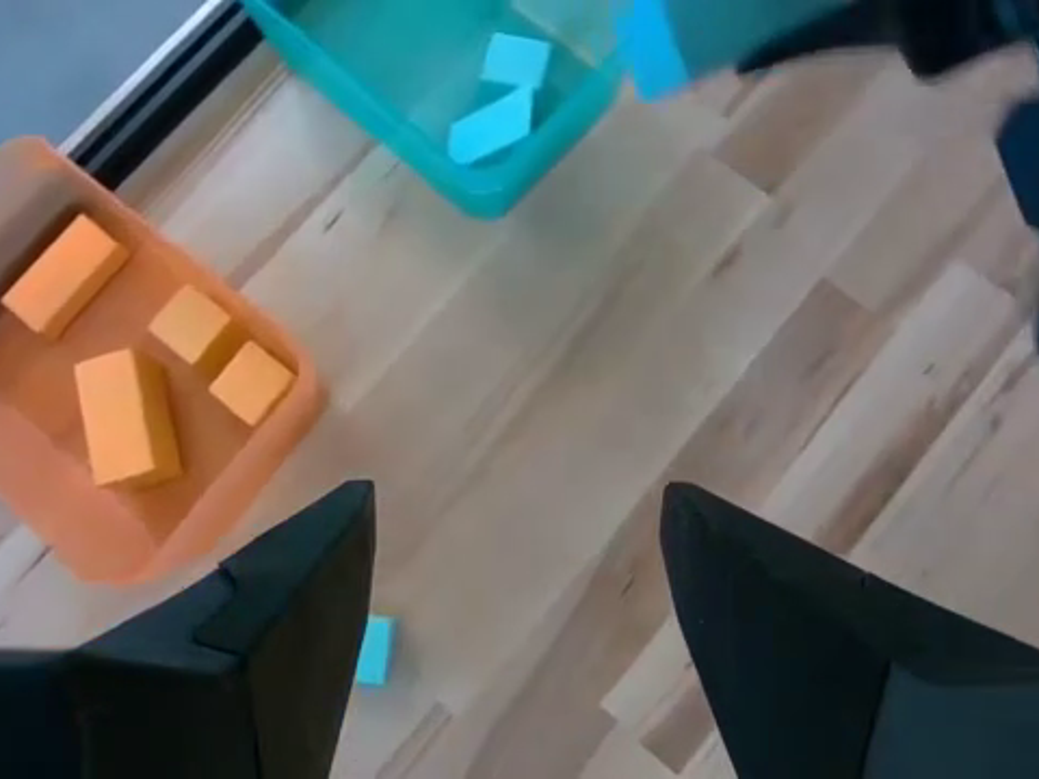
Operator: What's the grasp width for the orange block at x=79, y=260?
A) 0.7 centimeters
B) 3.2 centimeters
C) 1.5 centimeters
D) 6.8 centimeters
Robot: B)
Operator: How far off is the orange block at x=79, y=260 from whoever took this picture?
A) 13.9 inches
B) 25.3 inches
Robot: A)
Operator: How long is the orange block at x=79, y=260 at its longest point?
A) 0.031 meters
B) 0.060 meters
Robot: B)
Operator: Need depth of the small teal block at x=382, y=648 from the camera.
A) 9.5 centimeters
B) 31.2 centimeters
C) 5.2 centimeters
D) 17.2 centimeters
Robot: B)
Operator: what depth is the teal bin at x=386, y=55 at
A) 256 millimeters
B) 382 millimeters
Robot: B)
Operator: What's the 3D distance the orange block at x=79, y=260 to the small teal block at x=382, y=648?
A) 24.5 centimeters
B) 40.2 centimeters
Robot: A)
